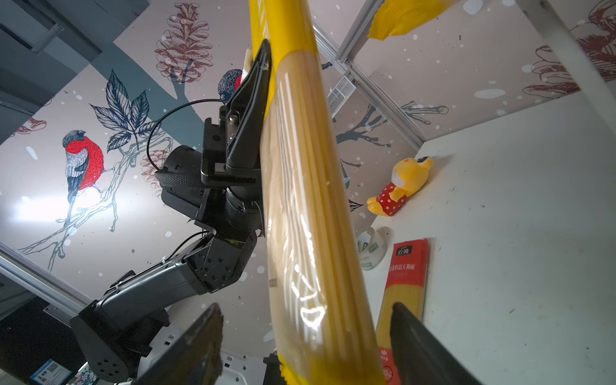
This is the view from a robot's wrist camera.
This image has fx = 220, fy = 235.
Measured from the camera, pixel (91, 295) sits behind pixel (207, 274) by 0.337 m.
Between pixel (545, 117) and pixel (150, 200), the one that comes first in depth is pixel (545, 117).
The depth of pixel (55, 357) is 0.577 m.
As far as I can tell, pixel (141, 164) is 0.633 m from the camera.
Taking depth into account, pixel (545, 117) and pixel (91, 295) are 1.160 m apart.
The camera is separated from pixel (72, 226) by 0.589 m.
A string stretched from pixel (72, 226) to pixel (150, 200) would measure 0.196 m.
